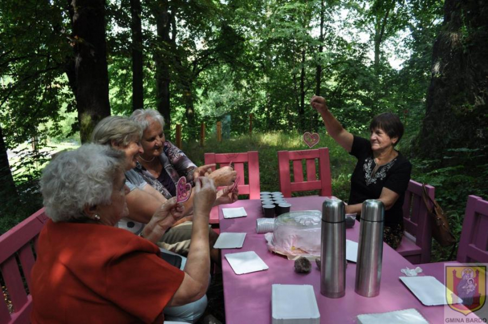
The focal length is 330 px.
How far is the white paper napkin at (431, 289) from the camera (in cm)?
145.2
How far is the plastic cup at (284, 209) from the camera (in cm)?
237.9
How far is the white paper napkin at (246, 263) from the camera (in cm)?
175.3
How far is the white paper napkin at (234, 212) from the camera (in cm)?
262.1
